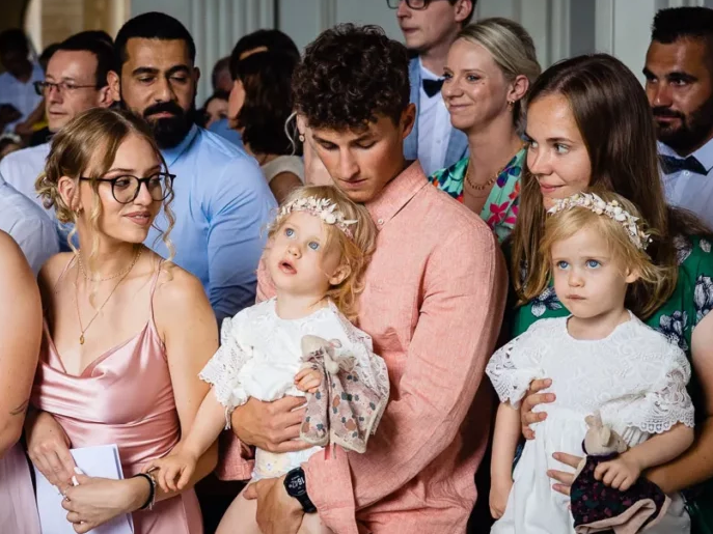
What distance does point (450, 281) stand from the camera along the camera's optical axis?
8.80 ft

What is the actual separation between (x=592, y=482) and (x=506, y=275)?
526mm

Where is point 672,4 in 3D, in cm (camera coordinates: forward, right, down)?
(457, 115, -96)

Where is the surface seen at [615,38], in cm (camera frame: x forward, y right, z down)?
(470, 97, -86)

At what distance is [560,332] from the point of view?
2.71m

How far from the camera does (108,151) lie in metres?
2.86

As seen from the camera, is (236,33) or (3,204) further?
(236,33)

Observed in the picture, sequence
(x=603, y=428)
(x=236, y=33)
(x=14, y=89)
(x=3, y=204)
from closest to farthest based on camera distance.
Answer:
(x=603, y=428)
(x=3, y=204)
(x=236, y=33)
(x=14, y=89)

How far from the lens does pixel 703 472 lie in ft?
8.69

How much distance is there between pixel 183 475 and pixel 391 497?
1.55 feet

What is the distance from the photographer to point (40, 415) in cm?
287

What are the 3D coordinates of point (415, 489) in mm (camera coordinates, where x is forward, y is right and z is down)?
(2755, 131, 496)

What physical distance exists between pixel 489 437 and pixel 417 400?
47cm

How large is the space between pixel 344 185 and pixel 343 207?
0.24ft

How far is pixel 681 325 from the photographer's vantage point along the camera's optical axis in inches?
106

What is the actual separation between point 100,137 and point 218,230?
1.02 metres

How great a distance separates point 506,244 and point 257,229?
1.01 meters

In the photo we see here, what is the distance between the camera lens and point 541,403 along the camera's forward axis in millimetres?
2691

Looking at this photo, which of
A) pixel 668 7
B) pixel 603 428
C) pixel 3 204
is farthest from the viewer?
pixel 668 7

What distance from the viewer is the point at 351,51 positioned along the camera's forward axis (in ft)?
8.79

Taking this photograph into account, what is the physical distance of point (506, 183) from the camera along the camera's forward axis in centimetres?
355

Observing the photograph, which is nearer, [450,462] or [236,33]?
[450,462]

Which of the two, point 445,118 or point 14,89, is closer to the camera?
point 445,118
